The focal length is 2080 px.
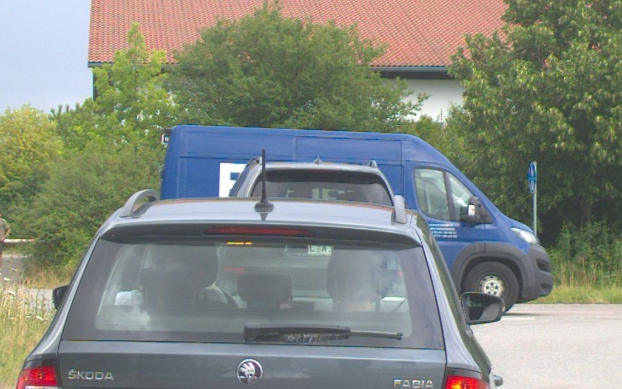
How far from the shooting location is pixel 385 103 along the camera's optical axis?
2078 inches

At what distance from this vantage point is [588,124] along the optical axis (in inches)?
1775

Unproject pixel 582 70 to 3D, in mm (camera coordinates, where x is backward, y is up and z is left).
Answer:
(-44899, 2664, -5857)

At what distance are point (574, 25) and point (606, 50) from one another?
2.73 m

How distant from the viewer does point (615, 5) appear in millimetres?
47828

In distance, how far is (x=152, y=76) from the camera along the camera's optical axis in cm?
5748

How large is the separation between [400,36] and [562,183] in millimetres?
20563

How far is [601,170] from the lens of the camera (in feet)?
151

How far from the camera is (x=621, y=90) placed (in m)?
44.9

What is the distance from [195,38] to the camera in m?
64.7

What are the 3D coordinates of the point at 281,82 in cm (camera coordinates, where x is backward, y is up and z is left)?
(-5204, 277, 74)

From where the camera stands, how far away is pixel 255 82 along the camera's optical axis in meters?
51.8

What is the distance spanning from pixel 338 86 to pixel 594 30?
8.32m

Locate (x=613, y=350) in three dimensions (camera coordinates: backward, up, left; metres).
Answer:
(-20.73, -1.55, -3.01)

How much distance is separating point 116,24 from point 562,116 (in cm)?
2424

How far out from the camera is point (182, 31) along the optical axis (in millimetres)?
65810

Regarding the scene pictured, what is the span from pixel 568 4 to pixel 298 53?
8.80 meters

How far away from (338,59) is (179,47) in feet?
22.7
